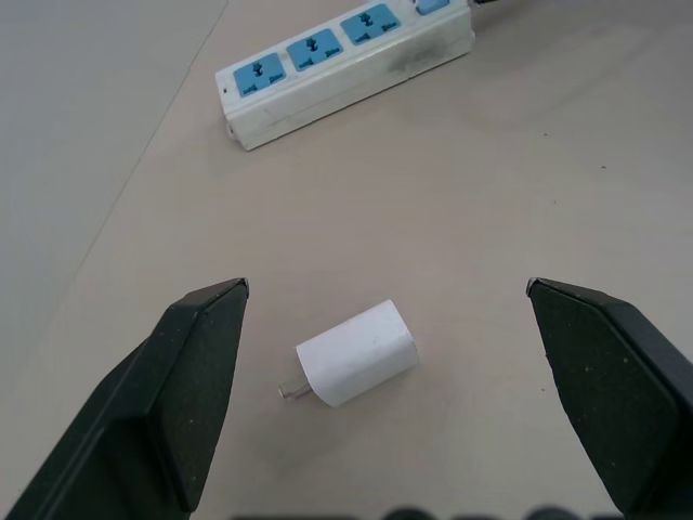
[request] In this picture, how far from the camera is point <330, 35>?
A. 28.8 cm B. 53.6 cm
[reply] A
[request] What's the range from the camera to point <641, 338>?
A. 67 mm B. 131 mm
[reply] A
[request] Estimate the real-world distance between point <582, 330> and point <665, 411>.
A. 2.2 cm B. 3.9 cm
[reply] A
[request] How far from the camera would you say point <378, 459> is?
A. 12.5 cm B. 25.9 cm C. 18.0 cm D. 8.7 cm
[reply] C
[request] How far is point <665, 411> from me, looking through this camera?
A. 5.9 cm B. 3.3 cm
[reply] A
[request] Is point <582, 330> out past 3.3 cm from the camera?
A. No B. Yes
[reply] B
